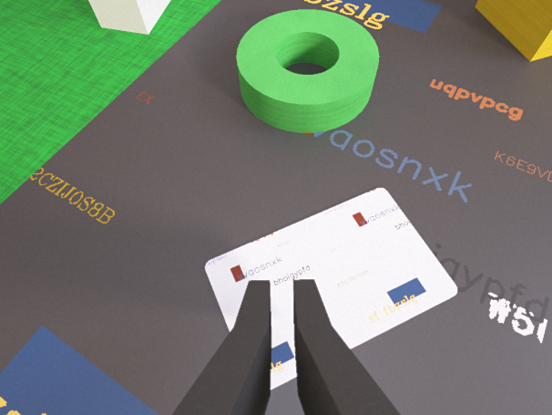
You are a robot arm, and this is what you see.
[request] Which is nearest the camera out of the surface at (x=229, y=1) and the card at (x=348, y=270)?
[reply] The card at (x=348, y=270)
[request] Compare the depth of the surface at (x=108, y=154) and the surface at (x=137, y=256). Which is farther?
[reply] The surface at (x=108, y=154)
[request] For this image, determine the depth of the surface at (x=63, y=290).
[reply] 0.150 metres
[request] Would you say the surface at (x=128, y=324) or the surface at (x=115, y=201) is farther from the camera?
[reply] The surface at (x=115, y=201)
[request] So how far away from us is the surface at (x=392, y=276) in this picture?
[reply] 0.149 metres
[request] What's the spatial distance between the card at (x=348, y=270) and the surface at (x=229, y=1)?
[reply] 0.192 metres
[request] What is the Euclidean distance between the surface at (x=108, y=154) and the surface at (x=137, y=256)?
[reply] 0.059 metres
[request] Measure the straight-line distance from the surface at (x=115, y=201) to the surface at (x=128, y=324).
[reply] 0.057 metres
